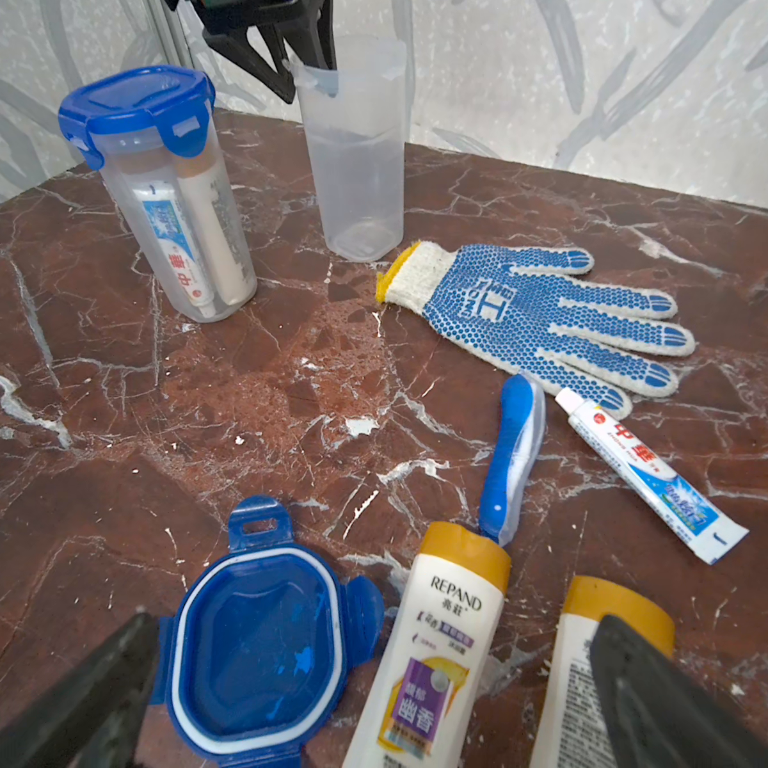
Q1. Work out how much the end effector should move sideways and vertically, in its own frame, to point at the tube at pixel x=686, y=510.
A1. right by 15.9 centimetres and down by 6.3 centimetres

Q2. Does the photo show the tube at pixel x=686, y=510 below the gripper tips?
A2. no

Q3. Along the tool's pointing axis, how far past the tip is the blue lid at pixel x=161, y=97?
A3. approx. 22.8 centimetres

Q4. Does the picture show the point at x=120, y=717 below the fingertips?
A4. yes

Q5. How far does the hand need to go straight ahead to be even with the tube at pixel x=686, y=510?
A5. approx. 10.9 centimetres

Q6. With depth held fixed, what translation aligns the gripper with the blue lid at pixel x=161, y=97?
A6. left by 12.3 centimetres and up by 11.6 centimetres

